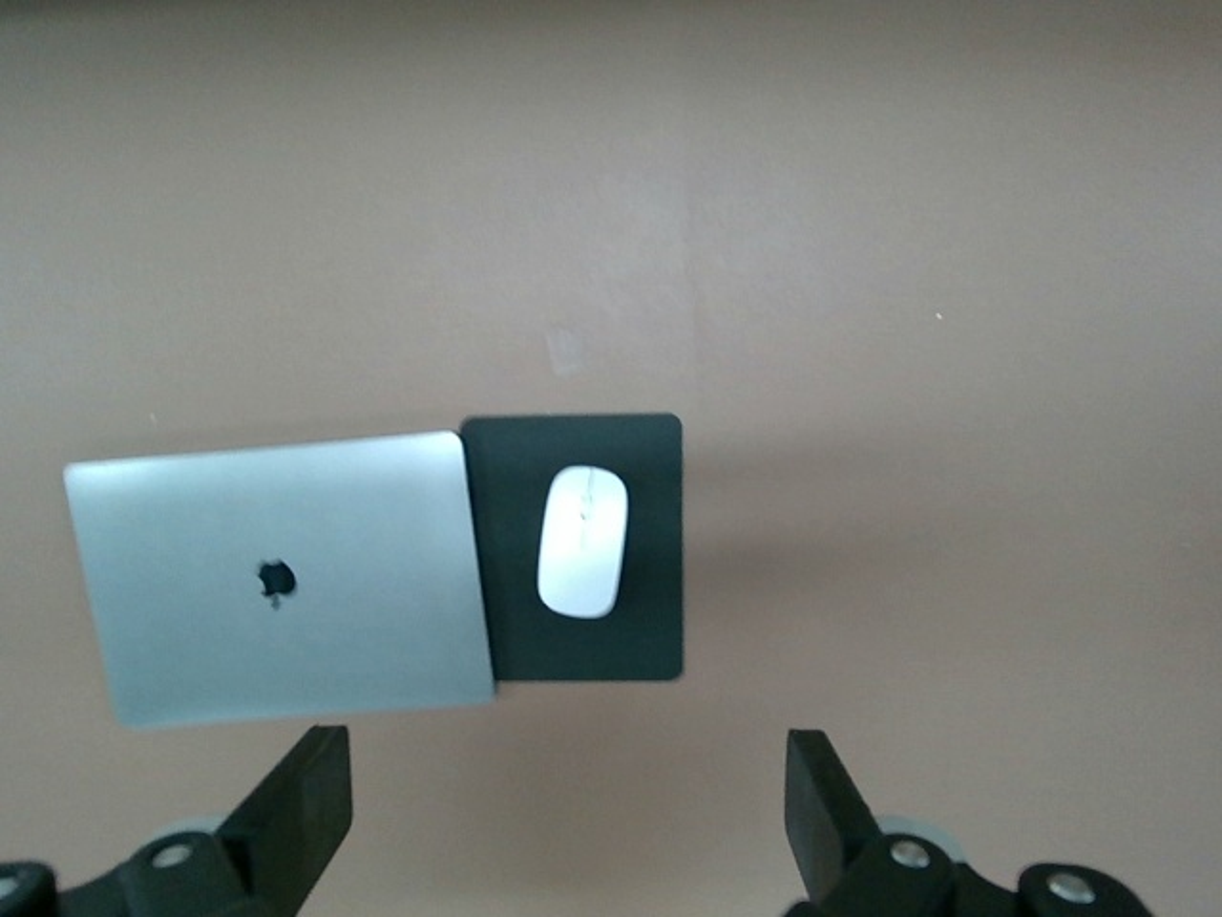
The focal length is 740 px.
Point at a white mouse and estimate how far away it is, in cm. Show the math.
Location: (587, 497)
Edges: (574, 615), (591, 467)
Apparent size = √((591 − 574)² + (615 − 467)²) = 149 px
Actual size ≈ 11.2 cm
Depth = focal length × actual size ÷ apparent size = 740 × 11.2 ÷ 149 = 55.6 cm
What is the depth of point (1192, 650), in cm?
55.4
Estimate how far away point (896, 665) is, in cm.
56.3
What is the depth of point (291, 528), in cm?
54.8
